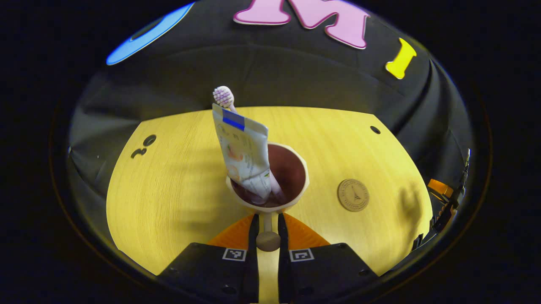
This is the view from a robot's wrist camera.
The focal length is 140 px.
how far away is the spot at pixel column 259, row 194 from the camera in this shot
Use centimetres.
The depth is 12.4 centimetres.
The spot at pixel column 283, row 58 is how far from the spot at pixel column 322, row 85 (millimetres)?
It's about 153 millimetres.
